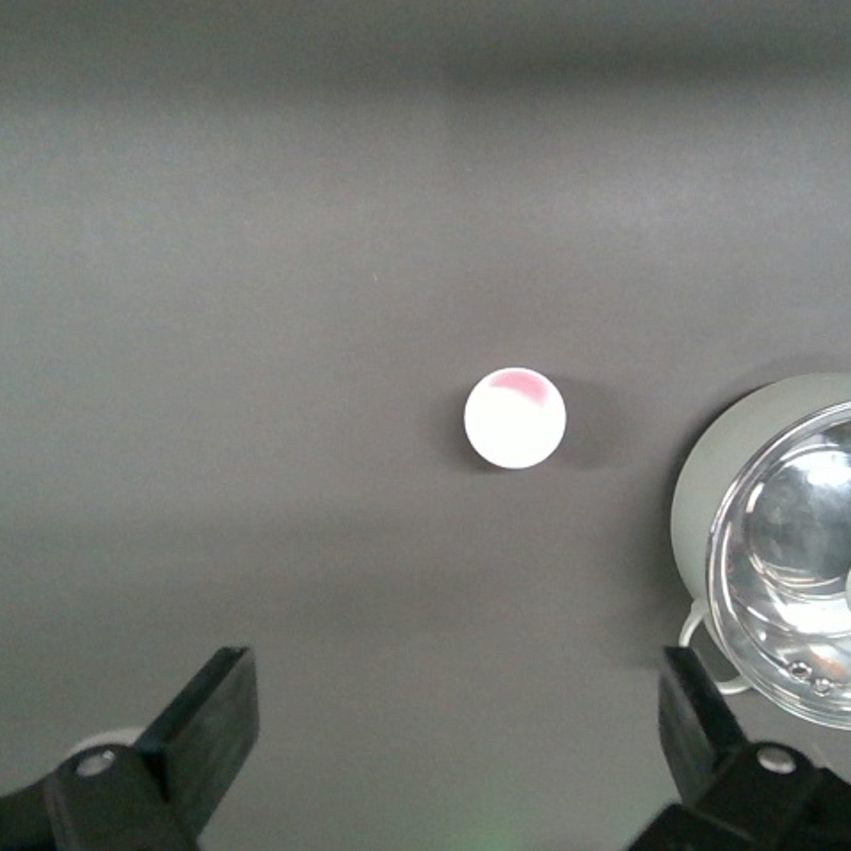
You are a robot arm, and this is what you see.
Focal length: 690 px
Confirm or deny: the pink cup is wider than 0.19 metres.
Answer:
No.
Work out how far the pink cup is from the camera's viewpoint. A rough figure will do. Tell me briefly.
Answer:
0.53 metres, roughly.
